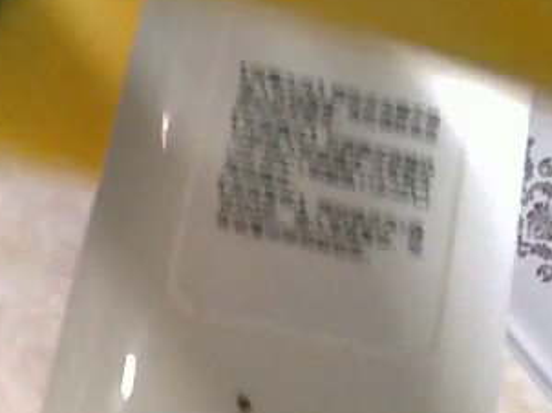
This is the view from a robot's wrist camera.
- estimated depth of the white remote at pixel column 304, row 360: 7.9 cm
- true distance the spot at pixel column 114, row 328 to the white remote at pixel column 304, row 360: 2.1 cm
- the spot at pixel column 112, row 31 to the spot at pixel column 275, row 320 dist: 6.3 cm
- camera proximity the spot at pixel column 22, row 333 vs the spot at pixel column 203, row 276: the spot at pixel column 203, row 276
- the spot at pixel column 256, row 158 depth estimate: 8.5 cm
